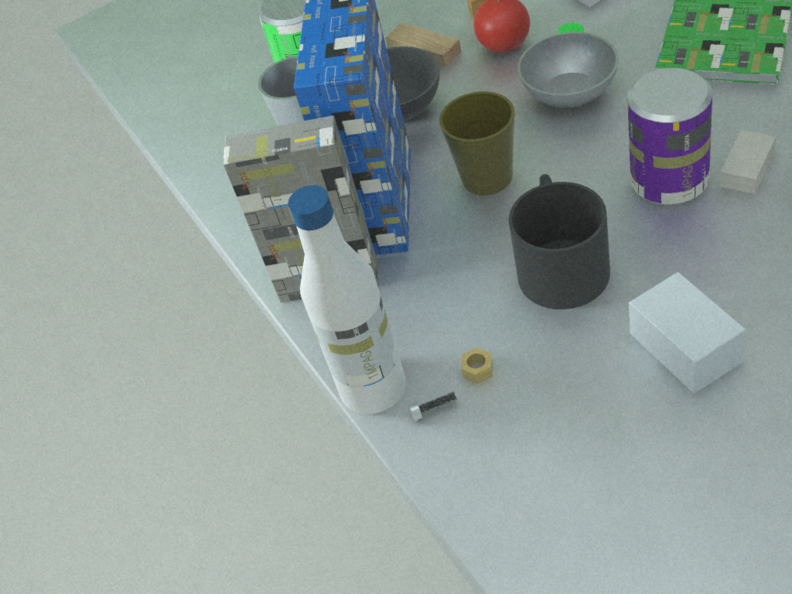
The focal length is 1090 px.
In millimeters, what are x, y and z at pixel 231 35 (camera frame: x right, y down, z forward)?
(-205, -326, 1361)

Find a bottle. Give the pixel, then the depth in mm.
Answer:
(346, 308), 840 mm

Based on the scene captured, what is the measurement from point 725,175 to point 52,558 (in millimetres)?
1345

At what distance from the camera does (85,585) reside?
1810mm

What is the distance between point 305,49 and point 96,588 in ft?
3.88

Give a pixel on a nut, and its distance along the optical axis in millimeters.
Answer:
(476, 358), 952 millimeters

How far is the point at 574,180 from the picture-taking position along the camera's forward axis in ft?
3.55

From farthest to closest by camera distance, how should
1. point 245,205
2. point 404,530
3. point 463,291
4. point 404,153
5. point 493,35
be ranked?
point 404,530
point 493,35
point 404,153
point 463,291
point 245,205

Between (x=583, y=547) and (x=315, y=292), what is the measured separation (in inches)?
11.03

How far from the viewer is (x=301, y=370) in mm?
2022

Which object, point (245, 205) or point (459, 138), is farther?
point (459, 138)

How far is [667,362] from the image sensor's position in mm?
909

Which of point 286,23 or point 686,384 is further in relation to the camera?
point 286,23

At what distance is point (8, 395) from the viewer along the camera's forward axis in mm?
2121

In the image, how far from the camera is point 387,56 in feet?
3.46

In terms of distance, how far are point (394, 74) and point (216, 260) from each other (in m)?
1.11

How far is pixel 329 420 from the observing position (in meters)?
1.94

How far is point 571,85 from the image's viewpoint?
117.0 centimetres

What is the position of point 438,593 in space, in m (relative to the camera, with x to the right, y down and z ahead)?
(0.065, 0.457, 1.682)
